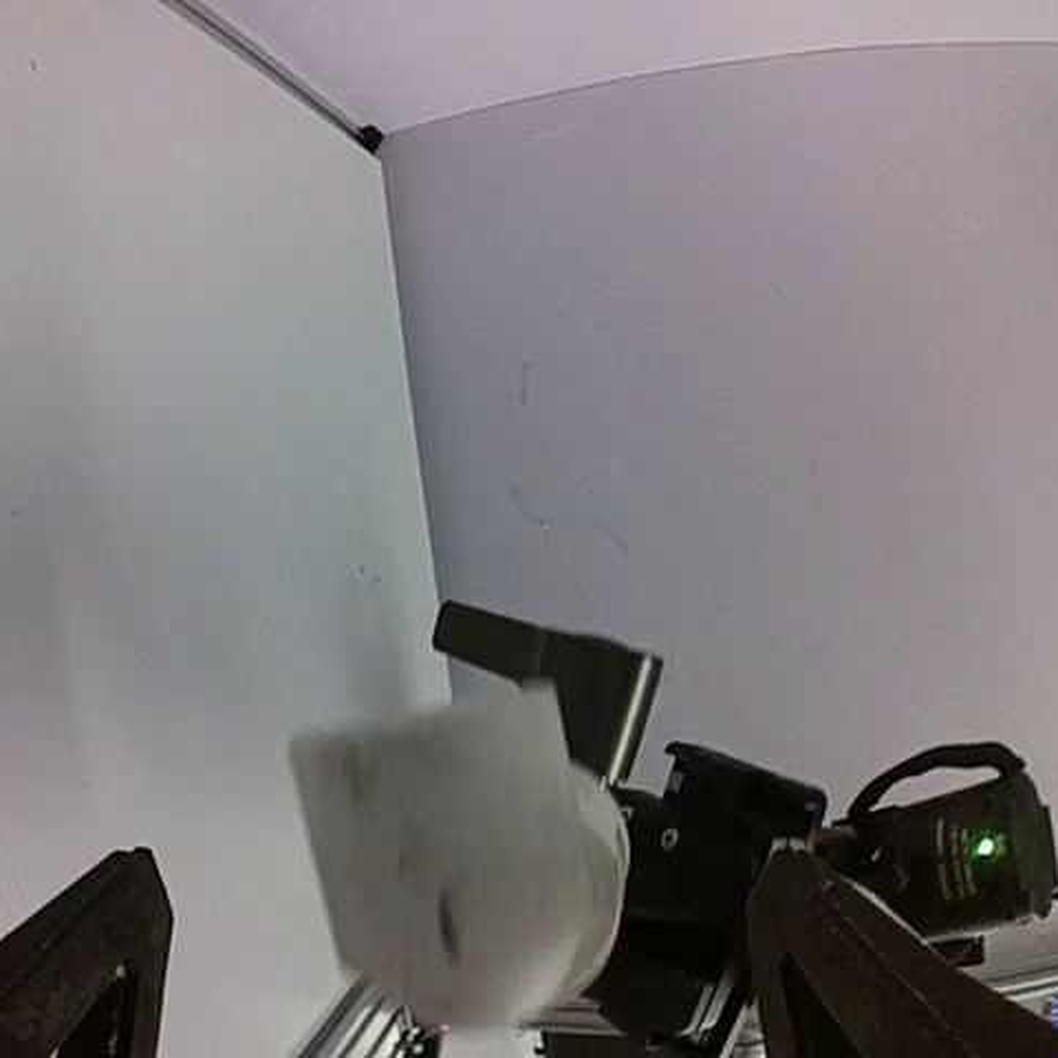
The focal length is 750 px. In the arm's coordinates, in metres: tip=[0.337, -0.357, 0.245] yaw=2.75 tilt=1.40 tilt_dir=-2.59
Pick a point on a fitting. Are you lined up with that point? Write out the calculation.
Fitting: pixel (466, 860)
Where the gripper would land if lowered straight down: (464, 895)
Offset right in the image: about 0.000 m
Offset up in the image: about 0.004 m
Image right, in the arm's axes = (cos(yaw), sin(yaw)) = (cos(2.75), sin(2.75)) = (-0.924, 0.382)
Image up, in the arm's axes = (-sin(yaw), cos(yaw)) = (-0.382, -0.924)
Move = offset right * image right + offset up * image up = 0.000 * (-0.924, 0.382) + 0.004 * (-0.382, -0.924) = (-0.002, -0.004) m
Target = tip + move = (0.337, -0.357) + (-0.002, -0.004) = (0.335, -0.361) m
Distance to move = sqrt((-0.002)^2 + (-0.004)^2) = 0.004 m
Lined up (within 0.02 m)? 0.004 < 0.02, so yes
